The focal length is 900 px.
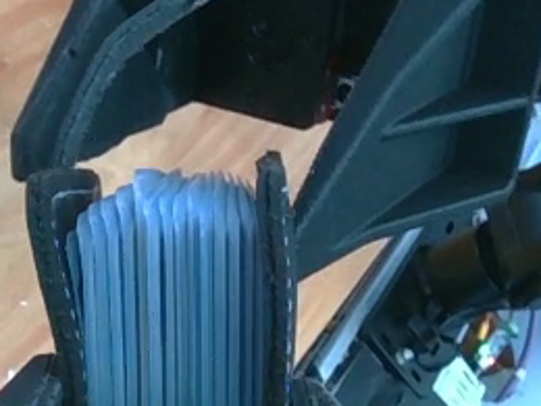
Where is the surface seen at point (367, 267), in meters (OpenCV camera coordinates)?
(0.070, 0.049, 0.673)

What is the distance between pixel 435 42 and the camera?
18.8 cm

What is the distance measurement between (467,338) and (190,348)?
2.027 ft

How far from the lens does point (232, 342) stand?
12.4cm

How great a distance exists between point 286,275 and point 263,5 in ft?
0.436

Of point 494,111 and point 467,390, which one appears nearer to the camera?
point 494,111

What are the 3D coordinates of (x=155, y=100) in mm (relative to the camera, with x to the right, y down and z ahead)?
(-32, -27, 242)

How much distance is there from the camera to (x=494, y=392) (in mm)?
712

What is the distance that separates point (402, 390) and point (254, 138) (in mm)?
206

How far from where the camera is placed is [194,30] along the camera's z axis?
0.823 feet

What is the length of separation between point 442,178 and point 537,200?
412mm

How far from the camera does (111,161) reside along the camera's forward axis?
1.804ft

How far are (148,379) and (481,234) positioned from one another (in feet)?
1.823

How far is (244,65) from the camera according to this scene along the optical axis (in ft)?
0.835

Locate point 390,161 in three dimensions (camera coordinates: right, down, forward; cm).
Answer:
(2.4, -0.8, 19.1)

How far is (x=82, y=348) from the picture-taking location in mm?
124

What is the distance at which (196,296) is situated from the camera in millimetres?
125

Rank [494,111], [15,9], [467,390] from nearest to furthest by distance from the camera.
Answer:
1. [494,111]
2. [15,9]
3. [467,390]

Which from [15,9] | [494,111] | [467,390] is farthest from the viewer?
[467,390]

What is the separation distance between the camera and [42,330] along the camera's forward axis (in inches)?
18.53

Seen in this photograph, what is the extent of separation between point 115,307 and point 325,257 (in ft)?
0.208
